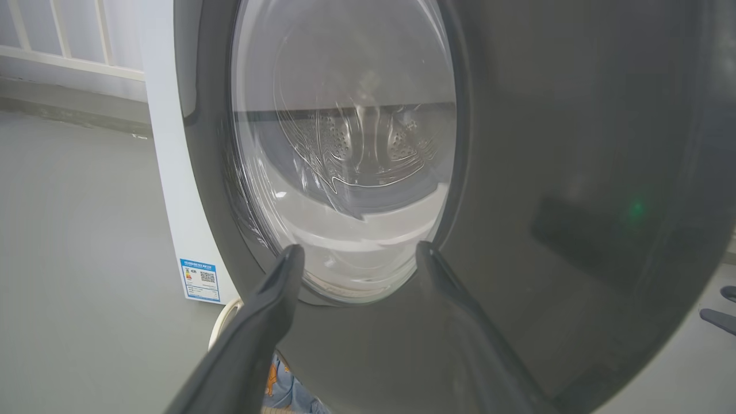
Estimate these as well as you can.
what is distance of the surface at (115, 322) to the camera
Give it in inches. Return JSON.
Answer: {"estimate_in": 20.4}
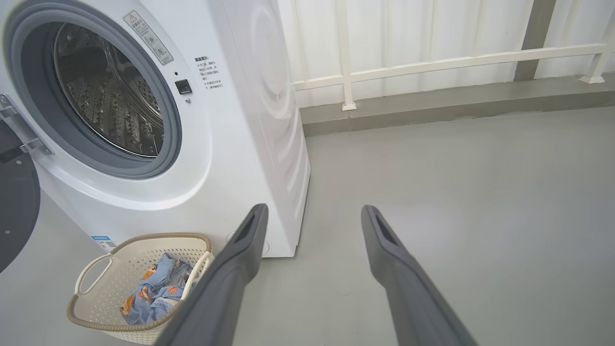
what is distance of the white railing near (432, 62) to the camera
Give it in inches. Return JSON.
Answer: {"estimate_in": 42.0}
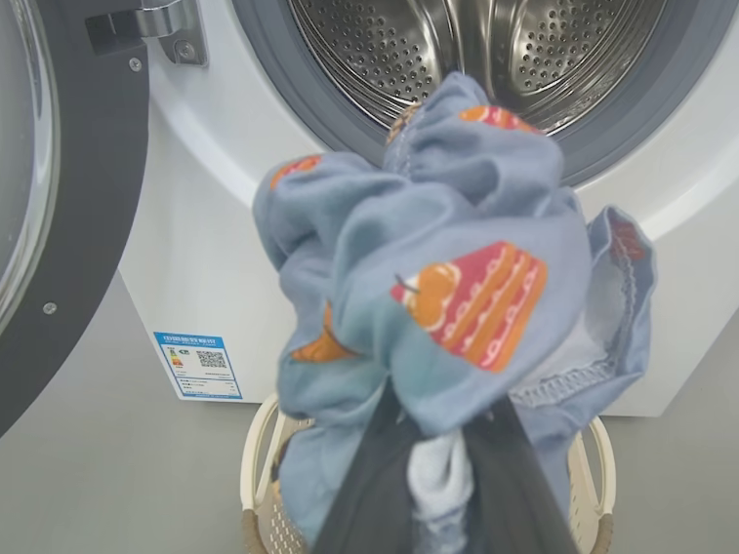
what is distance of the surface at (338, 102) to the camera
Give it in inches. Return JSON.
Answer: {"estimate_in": 14.2}
